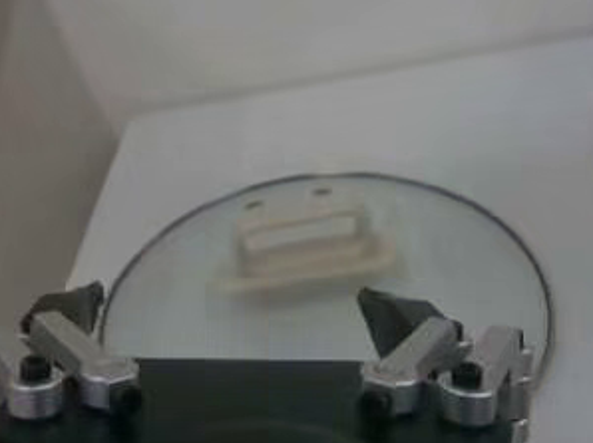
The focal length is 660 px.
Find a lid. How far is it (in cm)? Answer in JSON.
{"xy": [237, 289], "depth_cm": 40.7}
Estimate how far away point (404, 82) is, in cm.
67.2
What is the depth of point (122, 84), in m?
0.744
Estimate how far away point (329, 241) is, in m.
0.394
